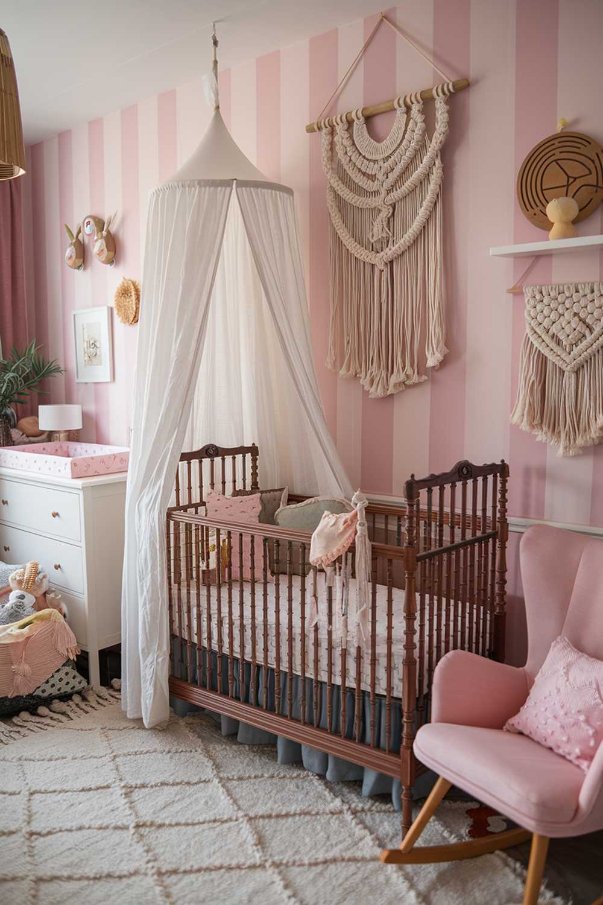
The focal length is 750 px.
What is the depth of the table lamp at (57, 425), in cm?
412.1
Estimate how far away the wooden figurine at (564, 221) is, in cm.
245.3
